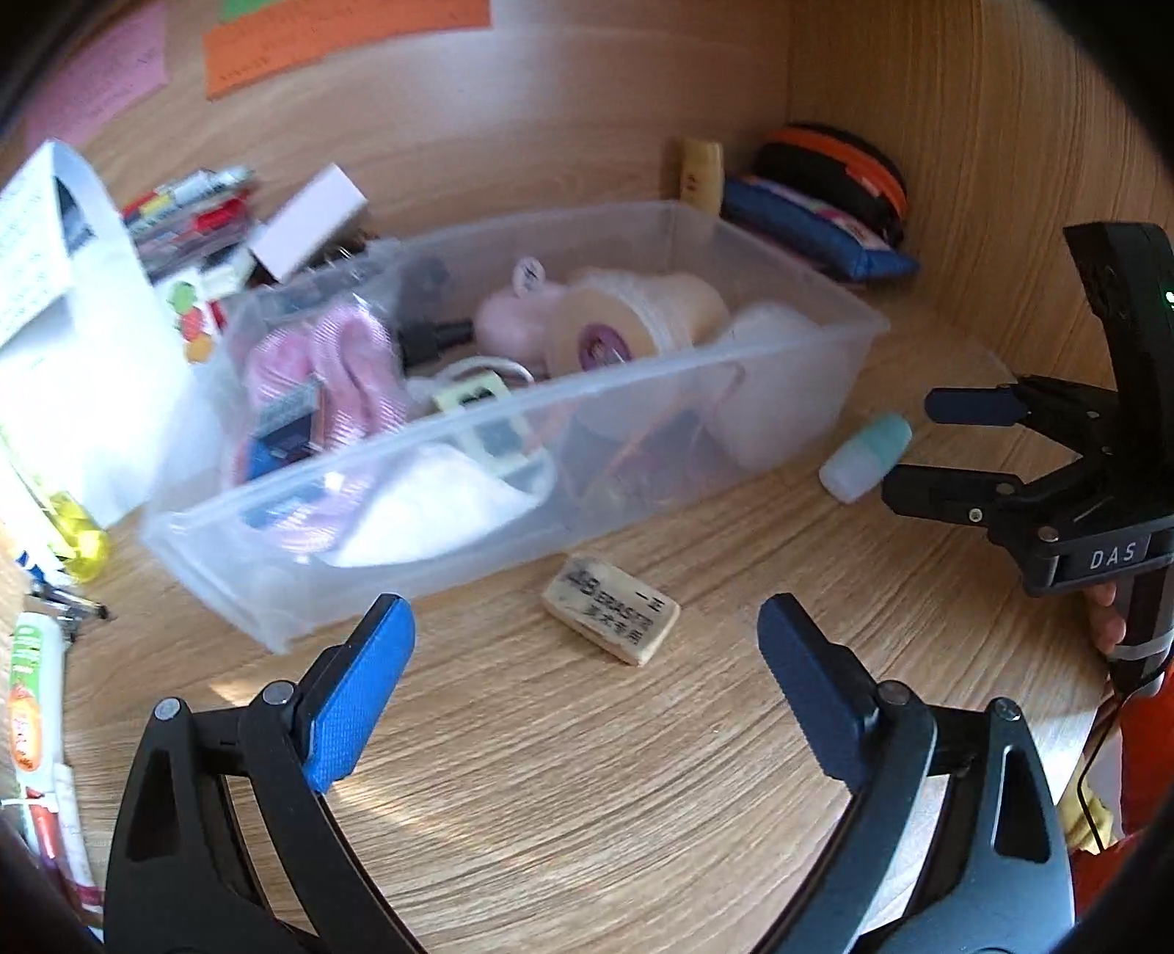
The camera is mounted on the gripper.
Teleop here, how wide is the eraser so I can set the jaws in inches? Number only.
1.0
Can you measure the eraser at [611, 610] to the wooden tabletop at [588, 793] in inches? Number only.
2.3
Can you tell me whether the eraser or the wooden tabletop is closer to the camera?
wooden tabletop
